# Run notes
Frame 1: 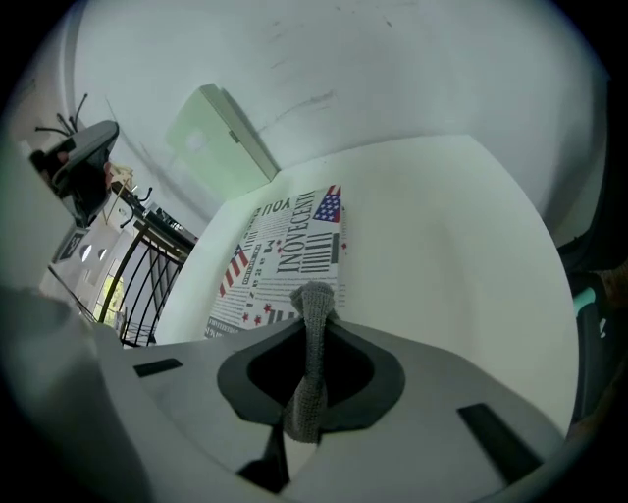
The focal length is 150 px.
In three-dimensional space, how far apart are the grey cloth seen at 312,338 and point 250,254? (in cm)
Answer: around 15.2 centimetres
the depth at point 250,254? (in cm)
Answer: around 20.2 centimetres
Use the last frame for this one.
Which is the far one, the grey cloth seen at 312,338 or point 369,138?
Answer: point 369,138
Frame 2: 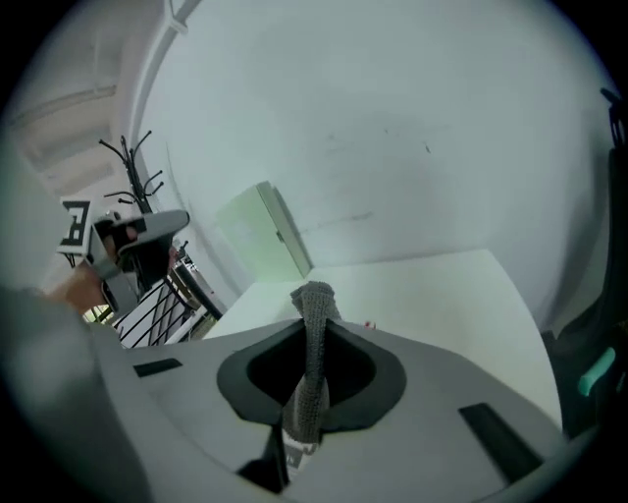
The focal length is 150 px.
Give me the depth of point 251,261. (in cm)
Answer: around 52.7 centimetres
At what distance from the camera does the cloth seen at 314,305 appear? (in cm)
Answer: around 9.9 centimetres
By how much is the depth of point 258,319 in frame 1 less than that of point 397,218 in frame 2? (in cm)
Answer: 18.4 centimetres
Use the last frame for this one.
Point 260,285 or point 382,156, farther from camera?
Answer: point 260,285
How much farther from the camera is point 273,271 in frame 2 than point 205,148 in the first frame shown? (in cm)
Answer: 19.1 centimetres
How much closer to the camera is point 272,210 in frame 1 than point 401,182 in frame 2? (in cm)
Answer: 4.1 centimetres
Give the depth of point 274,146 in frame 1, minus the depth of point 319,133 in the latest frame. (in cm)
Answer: 7.8 centimetres
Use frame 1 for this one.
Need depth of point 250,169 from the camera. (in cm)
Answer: around 38.6 centimetres
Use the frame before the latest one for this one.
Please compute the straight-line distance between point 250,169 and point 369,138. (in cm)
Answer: around 33.5 centimetres
